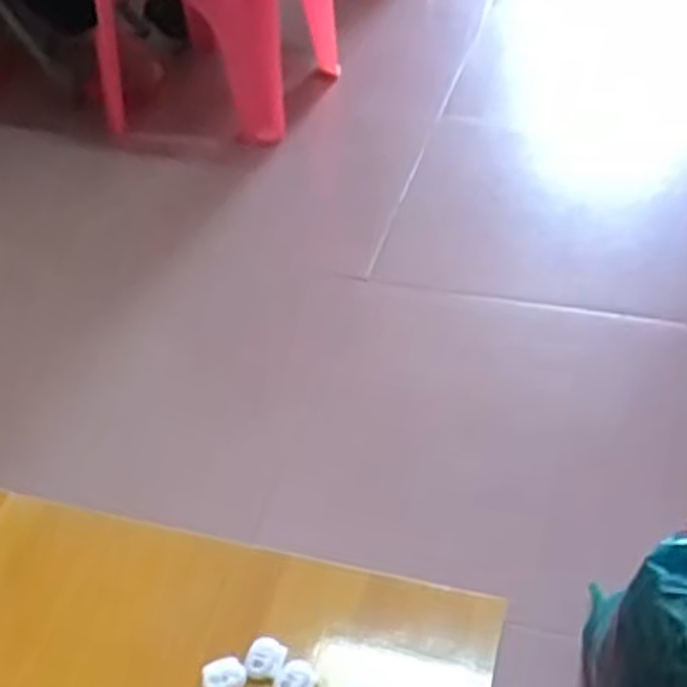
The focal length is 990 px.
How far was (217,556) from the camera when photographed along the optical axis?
55.2 centimetres

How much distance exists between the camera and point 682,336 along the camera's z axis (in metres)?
1.559

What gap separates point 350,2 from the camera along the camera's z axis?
2.252m

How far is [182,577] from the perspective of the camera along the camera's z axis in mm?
542

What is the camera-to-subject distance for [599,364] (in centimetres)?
164.4

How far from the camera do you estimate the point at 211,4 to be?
176.0cm

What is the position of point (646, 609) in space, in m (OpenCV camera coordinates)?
(0.258, 0.230, 0.836)

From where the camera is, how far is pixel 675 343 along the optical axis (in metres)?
1.573

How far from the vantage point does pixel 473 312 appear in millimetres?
1641

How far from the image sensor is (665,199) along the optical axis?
1.759 metres
